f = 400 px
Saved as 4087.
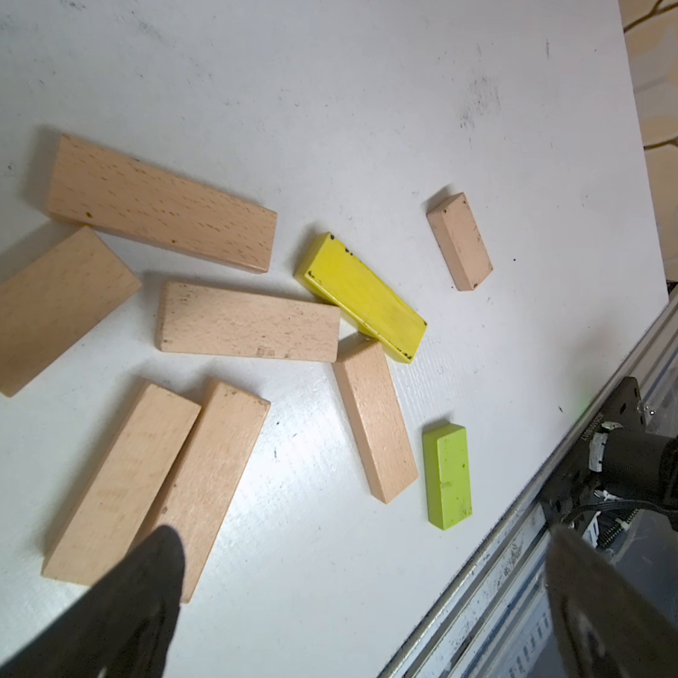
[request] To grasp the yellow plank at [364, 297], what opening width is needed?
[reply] 2.9 cm
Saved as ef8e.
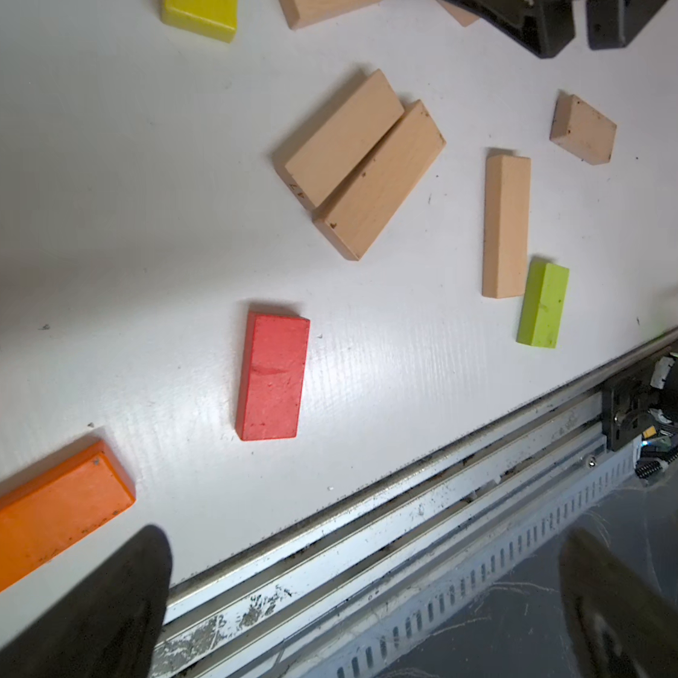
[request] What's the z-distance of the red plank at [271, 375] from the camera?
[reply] 20.2 cm
